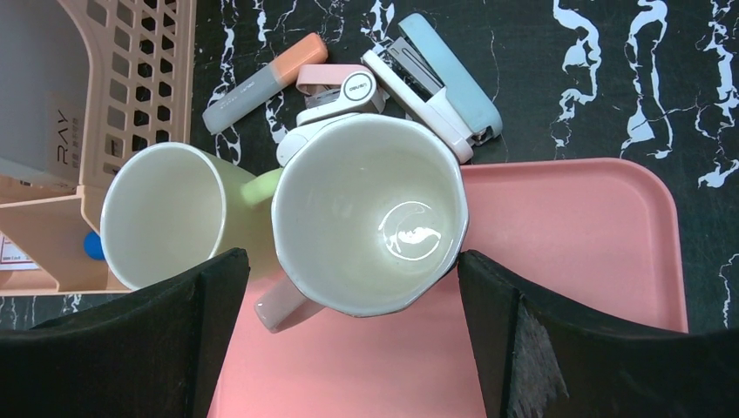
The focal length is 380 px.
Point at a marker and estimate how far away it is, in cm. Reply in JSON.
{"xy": [275, 76], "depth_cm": 29.4}
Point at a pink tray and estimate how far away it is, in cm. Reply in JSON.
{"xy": [573, 221], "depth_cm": 23.2}
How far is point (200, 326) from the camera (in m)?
0.108
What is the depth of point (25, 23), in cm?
24.3
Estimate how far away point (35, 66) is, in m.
0.243
